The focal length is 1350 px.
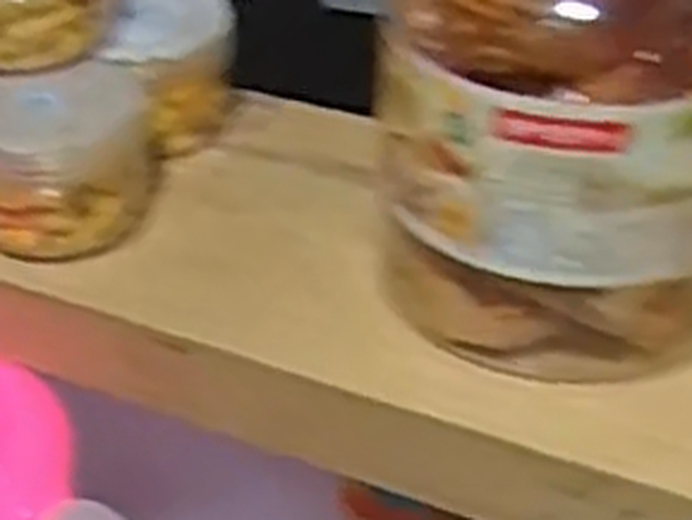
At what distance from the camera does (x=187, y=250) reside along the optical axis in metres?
0.621

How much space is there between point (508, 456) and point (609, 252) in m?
0.094

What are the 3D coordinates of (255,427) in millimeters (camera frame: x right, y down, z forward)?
(-40, 74, 591)

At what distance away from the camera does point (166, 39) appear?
0.681 metres

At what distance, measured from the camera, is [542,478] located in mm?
543

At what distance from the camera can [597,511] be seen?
0.535 m

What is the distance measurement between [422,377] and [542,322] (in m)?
0.053

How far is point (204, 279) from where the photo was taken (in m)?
0.605

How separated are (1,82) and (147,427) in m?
0.267

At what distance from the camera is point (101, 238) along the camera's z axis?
63.3 centimetres

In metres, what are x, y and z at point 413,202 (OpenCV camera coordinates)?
(0.025, -0.022, 0.545)

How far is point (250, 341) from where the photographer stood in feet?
1.917

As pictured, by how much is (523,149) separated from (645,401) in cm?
12.3

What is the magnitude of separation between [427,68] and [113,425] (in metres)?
0.391

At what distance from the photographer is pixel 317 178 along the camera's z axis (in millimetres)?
669

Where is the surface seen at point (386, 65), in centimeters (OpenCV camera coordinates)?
(1.5, -7.6, 54.6)

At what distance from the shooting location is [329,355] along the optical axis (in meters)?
0.581
